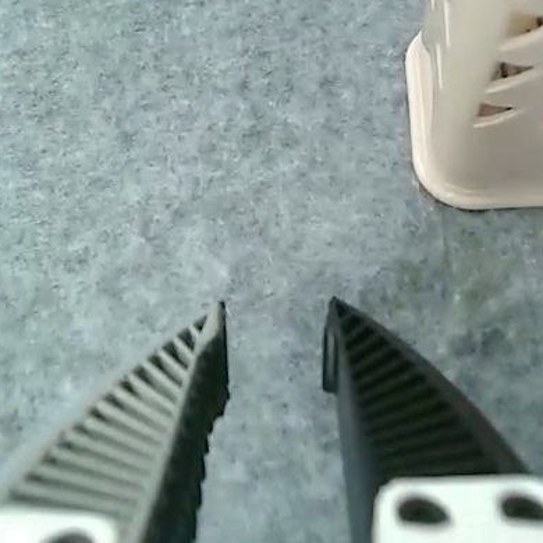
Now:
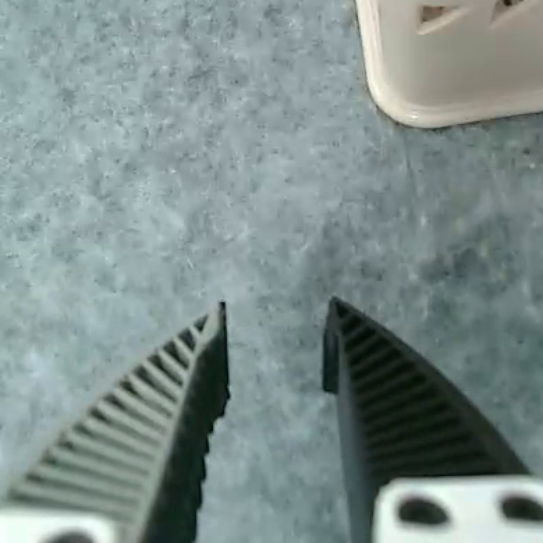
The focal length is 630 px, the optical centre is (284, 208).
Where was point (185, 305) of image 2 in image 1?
hidden
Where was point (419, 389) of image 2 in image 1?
on the gripper
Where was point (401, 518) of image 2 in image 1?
on the gripper
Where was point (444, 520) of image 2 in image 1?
on the gripper
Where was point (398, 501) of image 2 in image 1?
on the gripper
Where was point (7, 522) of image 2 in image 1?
on the gripper
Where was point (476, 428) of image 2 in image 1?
on the gripper
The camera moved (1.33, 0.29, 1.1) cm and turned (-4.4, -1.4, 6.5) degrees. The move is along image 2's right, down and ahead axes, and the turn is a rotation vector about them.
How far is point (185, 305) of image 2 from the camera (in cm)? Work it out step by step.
In image 1: hidden, so can't triangulate
Depth by eye: about 16.9 cm
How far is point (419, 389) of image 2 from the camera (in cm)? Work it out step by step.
In image 1: it moves with the camera, so can't triangulate
Depth by eye: about 10.1 cm
